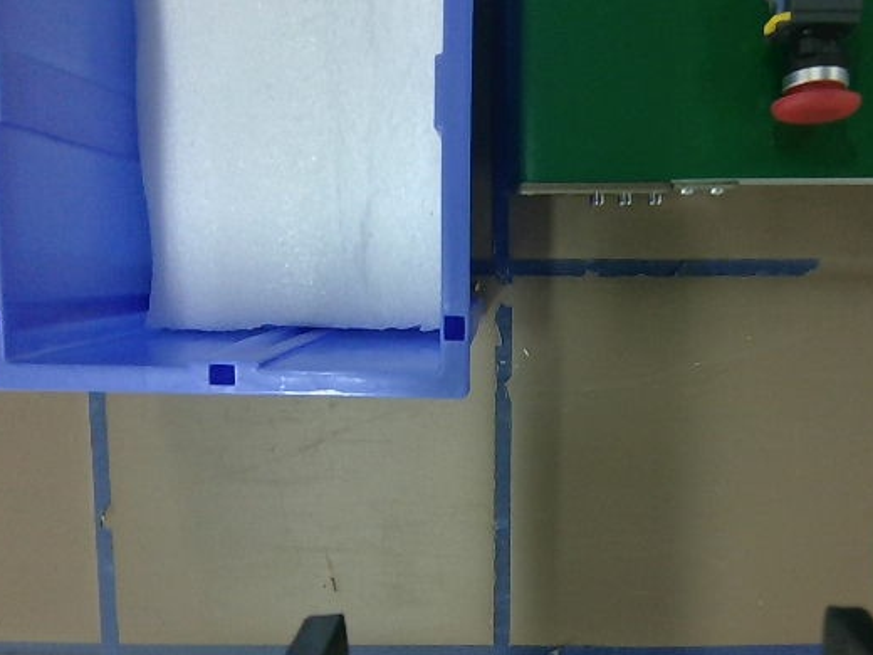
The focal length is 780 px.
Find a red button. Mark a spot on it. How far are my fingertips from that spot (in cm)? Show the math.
Where the fingertips would meet: pixel (578, 629), depth ≈ 16.0 cm
Red button: pixel (818, 103), depth ≈ 35.9 cm
Forward = object depth - fingertip depth = 35.9 - 16.0 = 19.9 cm
Right of the fingertips ≈ 12.6 cm
Down from the fingertips ≈ -17.1 cm
Total distance = sqrt(forward^2 + right^2 + down^2) = sqrt(19.9^2 + 12.6^2 + (-17.1)^2) = 29.1 cm
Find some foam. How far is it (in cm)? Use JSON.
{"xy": [287, 54], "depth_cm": 40.9}
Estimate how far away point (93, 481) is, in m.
0.464
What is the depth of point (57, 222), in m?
0.352
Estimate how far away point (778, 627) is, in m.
0.482
